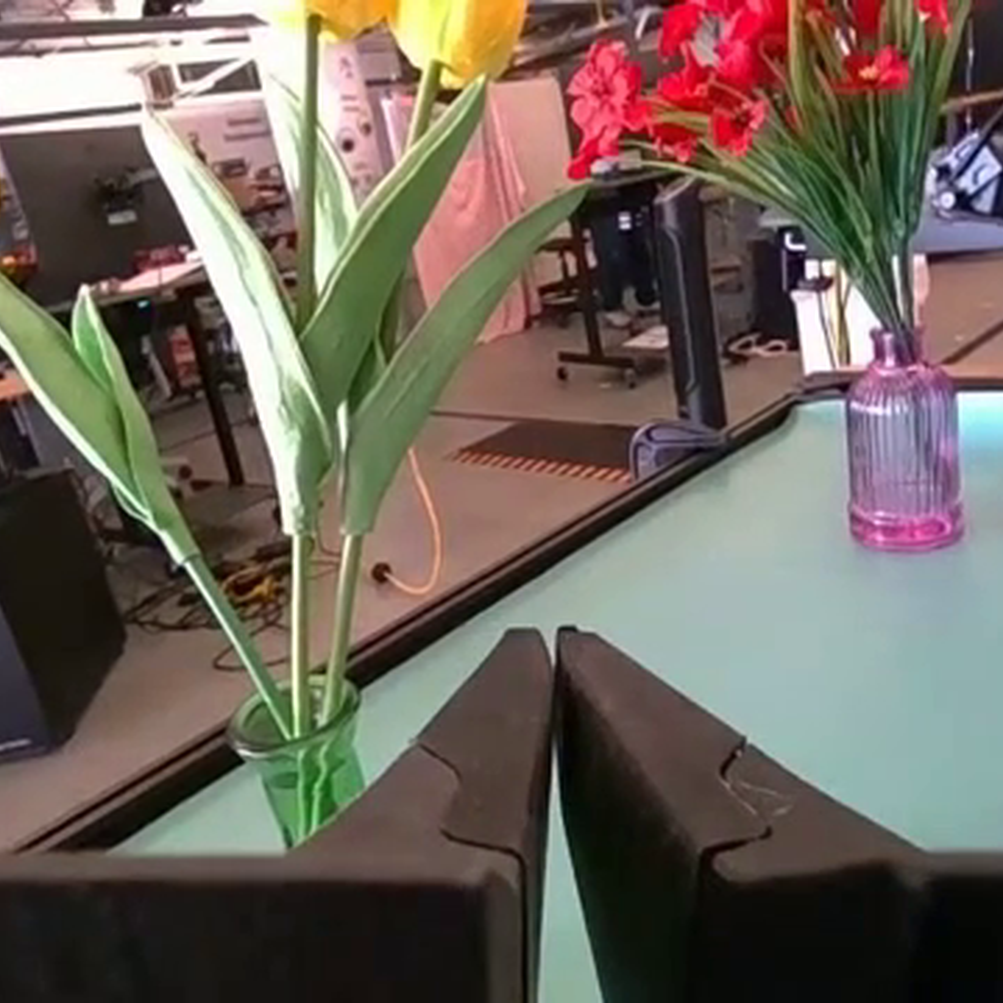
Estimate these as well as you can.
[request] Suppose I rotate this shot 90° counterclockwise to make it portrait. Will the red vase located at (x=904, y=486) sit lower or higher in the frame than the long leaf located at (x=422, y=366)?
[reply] Higher.
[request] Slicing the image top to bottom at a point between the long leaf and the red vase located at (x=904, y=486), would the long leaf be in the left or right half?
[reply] Left.
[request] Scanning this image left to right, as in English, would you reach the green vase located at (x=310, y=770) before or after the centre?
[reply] Before.
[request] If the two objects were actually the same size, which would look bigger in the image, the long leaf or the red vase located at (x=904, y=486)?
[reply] The long leaf.
